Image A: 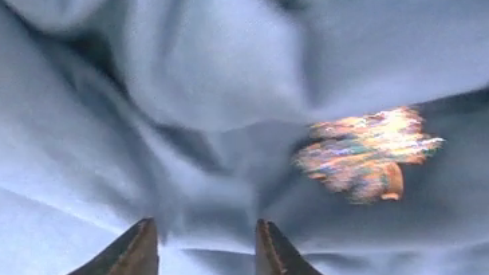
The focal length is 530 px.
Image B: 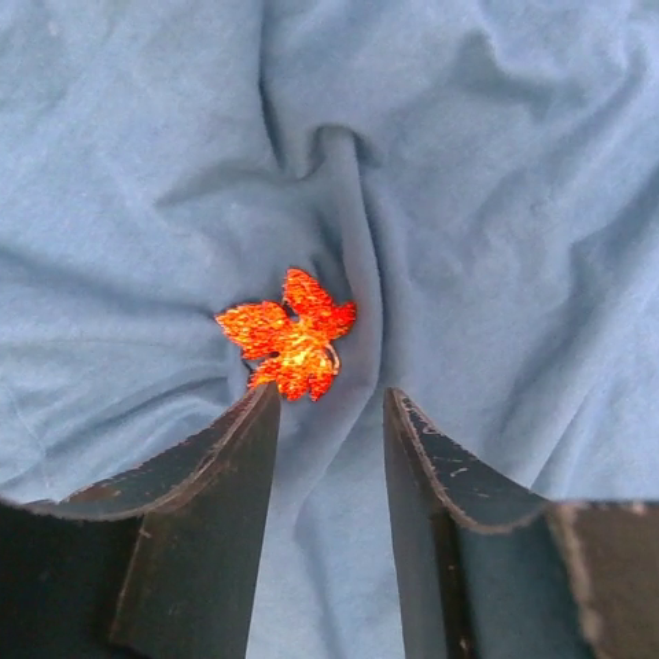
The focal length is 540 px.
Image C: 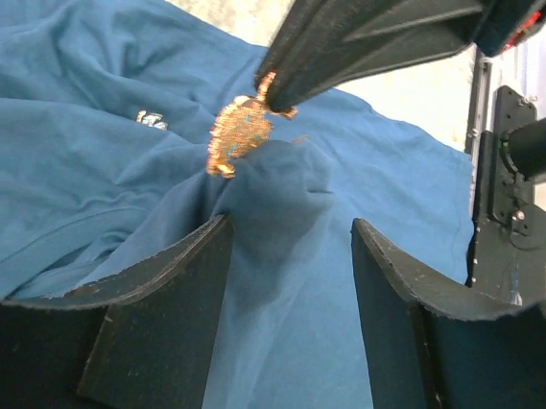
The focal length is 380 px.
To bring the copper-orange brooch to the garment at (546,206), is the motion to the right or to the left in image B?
right
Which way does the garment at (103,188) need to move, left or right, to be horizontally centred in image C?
right
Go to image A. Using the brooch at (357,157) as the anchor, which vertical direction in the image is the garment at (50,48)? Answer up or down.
up
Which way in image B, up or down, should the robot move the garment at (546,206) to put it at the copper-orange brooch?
down
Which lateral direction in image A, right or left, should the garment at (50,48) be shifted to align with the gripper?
right
